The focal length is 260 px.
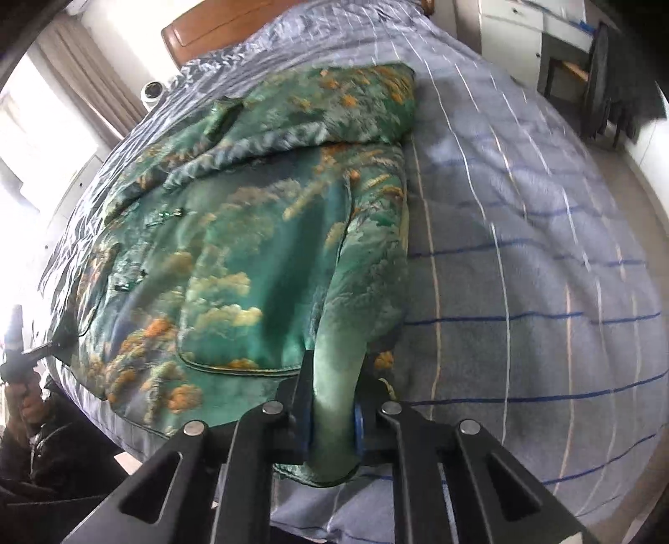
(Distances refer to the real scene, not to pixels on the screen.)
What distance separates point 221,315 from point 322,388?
95 millimetres

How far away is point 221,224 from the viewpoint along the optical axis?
205 millimetres

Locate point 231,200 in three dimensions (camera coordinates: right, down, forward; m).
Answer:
(-0.094, -0.084, 0.219)

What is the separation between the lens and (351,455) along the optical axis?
79mm

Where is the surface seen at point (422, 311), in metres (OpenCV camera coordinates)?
(0.056, 0.014, 0.152)

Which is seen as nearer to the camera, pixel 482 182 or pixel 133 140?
pixel 482 182

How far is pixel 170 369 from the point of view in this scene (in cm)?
14.7

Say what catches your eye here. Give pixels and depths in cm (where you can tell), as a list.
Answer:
- dark chair [606, 84]
- white cabinet [514, 33]
- wooden headboard [218, 29]
- jacket [234, 250]: 18.0 cm

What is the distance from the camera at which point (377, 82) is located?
234 mm

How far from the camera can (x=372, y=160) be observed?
19.9 centimetres

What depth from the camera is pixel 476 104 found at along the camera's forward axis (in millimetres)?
226

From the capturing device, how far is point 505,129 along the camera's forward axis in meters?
0.197

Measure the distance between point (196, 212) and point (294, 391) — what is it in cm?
21.9

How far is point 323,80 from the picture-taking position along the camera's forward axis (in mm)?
268

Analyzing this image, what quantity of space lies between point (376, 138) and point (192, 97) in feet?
2.997

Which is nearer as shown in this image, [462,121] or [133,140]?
[462,121]

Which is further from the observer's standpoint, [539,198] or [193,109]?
[193,109]

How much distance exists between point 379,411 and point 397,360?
65 millimetres
